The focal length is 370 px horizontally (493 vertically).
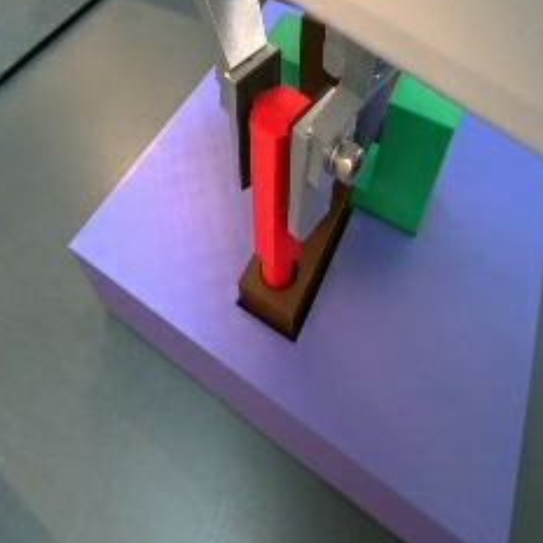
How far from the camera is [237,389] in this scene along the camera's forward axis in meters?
0.18

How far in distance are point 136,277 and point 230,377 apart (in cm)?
6.4

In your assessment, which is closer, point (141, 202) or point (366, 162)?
point (366, 162)

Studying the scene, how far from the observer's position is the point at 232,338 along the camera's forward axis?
0.18m

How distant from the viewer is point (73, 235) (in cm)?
27.2

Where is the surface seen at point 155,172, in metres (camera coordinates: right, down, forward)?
(-0.072, -0.046, 0.224)

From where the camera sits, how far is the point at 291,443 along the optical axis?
0.19 meters

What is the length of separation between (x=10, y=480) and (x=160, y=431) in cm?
8.5

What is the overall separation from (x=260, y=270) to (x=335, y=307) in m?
0.04

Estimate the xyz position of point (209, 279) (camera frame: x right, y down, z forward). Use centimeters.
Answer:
(-3.3, 0.3, 19.1)

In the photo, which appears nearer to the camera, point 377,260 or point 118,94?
point 377,260

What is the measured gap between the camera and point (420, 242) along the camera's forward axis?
200 mm

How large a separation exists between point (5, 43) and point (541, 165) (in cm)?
47.0

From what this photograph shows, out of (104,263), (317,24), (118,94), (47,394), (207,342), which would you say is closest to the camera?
(317,24)

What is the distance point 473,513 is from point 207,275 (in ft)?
0.46

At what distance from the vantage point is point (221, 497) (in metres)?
0.20

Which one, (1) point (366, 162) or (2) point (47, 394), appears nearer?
(1) point (366, 162)

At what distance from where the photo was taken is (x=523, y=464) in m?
0.20

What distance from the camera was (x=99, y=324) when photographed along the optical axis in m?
0.24

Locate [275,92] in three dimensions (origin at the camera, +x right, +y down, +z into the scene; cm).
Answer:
(0.1, -5.1, 13.7)

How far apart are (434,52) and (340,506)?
17.9 cm

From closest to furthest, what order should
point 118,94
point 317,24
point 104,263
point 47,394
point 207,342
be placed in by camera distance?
point 317,24, point 207,342, point 104,263, point 47,394, point 118,94

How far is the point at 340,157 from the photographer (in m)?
0.11
